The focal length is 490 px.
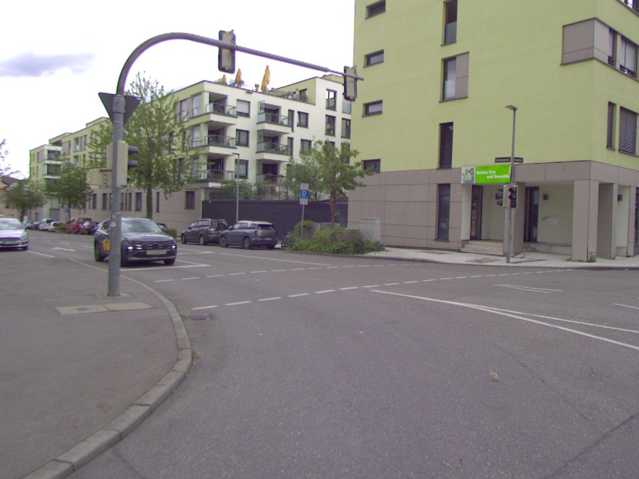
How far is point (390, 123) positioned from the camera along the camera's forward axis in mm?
27596

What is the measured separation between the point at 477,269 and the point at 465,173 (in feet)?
28.9

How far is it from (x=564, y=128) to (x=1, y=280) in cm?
2033

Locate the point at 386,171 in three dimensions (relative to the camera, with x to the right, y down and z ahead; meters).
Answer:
(3.85, -3.74, 27.85)

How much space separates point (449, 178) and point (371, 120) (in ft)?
21.6

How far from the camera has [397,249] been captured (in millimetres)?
24241

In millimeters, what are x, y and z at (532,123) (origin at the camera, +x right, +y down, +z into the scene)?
(9338, -4895, 21235)

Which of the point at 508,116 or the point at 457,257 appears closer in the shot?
the point at 457,257

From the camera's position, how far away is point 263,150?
1909 inches

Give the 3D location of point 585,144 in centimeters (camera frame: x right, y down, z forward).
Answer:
(1076, -372, 1957)

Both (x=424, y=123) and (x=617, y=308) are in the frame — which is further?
(x=424, y=123)

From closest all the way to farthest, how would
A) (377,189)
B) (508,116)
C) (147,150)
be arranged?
1. (508,116)
2. (377,189)
3. (147,150)

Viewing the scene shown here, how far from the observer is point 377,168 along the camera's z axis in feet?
94.5

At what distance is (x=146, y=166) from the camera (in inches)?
1614

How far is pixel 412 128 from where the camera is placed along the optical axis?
26427 mm

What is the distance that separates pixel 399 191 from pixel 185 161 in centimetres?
2812

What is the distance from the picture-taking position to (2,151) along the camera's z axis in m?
36.2

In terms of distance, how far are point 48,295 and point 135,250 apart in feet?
20.9

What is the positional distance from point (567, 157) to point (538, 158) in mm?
1246

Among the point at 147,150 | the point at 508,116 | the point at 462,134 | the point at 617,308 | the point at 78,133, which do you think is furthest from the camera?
the point at 78,133

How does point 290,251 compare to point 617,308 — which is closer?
point 617,308

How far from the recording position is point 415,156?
86.4 ft

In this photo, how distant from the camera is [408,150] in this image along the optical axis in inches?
1050
